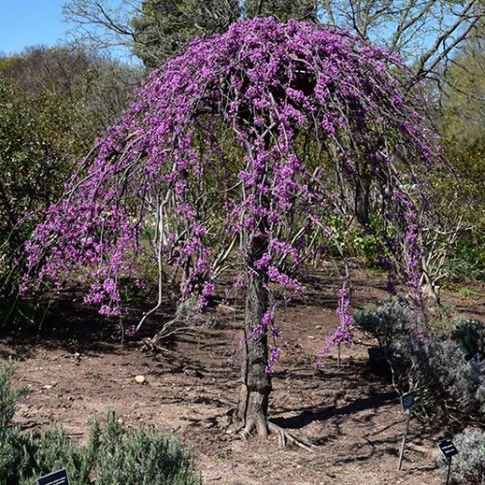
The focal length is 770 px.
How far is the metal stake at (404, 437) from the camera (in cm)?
451.4
